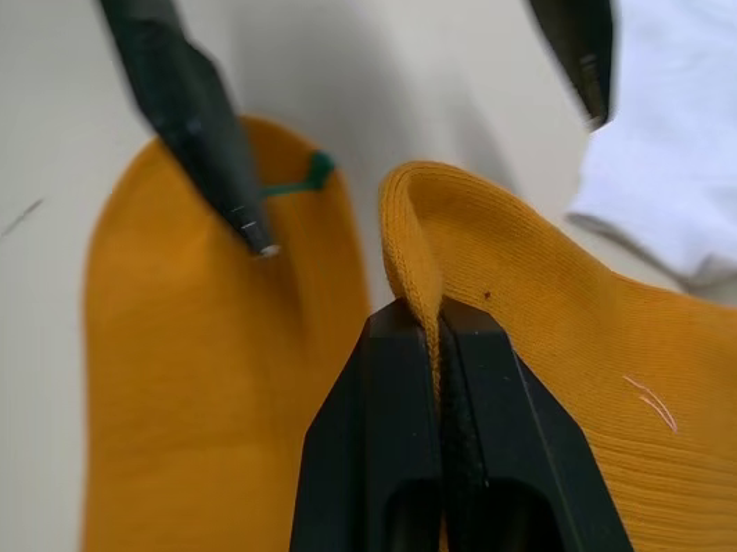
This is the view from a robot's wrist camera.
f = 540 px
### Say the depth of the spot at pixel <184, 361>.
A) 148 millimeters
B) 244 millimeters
A

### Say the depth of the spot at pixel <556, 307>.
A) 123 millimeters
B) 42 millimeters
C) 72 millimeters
A

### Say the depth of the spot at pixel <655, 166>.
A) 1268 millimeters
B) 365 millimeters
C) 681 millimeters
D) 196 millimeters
D

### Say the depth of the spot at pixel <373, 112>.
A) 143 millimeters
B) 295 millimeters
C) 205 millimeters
C

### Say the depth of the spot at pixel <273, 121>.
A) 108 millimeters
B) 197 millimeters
B

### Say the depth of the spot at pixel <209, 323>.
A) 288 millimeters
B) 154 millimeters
B

